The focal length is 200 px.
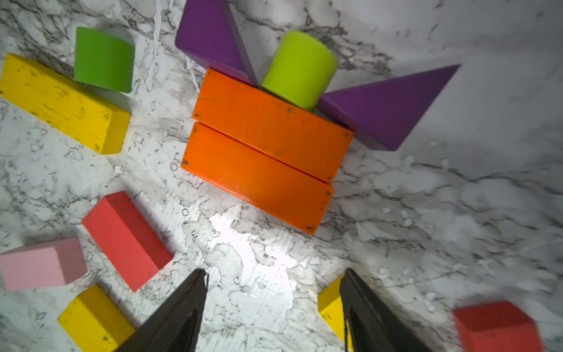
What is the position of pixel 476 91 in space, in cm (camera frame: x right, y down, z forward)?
(10.6, -3.9, 10.4)

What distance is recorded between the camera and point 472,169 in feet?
0.35

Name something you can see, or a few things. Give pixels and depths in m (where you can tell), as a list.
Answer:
- red bar (126, 239): 0.133 m
- yellow bar (64, 102): 0.130 m
- pink block (40, 263)
- lime-green stub (300, 68): 0.101 m
- purple triangle (210, 37): 0.095 m
- darker green stub (103, 59): 0.123 m

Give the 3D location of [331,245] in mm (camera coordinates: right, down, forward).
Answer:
(36, 44, 125)

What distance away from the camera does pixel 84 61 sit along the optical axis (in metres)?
0.12

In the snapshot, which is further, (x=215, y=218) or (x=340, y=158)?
(x=215, y=218)

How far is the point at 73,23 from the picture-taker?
13.9cm

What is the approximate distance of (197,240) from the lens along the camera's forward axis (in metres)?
0.14

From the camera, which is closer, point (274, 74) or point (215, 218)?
point (274, 74)

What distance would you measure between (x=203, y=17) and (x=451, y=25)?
0.13 metres

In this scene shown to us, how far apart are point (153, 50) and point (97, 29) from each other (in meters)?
0.05

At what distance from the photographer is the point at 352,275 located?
0.09 metres

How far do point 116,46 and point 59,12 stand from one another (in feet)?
0.21

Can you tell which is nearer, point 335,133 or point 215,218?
point 335,133

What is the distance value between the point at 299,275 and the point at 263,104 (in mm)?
103

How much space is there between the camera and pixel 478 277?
0.11 meters

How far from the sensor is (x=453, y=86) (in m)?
0.10

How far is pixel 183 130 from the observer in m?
0.13
